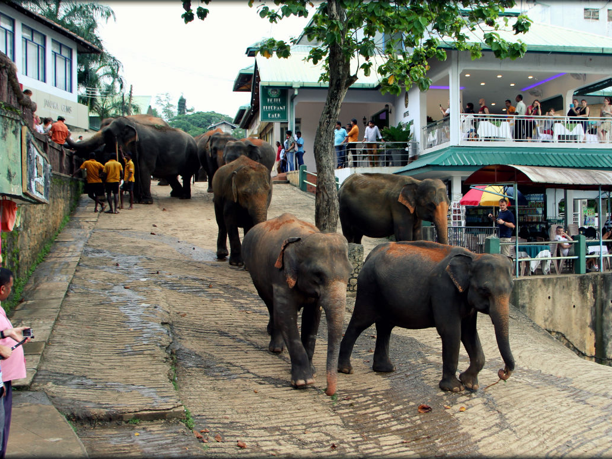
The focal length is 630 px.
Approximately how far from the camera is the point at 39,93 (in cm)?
2933

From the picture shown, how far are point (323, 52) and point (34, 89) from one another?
874 inches

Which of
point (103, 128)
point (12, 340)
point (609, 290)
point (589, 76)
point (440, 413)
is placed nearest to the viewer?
point (12, 340)

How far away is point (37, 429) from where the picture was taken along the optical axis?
4.88 metres

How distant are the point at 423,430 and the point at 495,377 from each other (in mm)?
2074

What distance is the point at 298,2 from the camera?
9.89 metres

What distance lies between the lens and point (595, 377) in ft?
28.0

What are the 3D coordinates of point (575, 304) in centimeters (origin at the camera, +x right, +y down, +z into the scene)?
(620, 173, 1428)

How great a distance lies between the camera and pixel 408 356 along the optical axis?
8566 mm

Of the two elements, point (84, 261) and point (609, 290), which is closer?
point (84, 261)

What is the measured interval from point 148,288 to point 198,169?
1071 cm

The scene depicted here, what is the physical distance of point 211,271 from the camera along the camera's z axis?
1163cm

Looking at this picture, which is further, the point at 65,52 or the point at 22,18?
the point at 65,52

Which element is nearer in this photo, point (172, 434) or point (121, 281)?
point (172, 434)

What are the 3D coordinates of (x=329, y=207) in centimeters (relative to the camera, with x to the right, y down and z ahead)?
(45, -42, 1184)

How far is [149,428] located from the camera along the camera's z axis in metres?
5.45

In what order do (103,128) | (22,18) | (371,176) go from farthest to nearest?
(22,18)
(103,128)
(371,176)

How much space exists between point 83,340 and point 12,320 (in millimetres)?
971

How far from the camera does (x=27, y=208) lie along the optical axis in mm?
10135

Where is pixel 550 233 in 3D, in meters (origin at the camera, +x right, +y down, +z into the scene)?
(6.09, 0.11, 15.48)

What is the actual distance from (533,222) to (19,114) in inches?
670

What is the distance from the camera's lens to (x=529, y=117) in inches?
787

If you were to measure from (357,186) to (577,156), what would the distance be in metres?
10.9
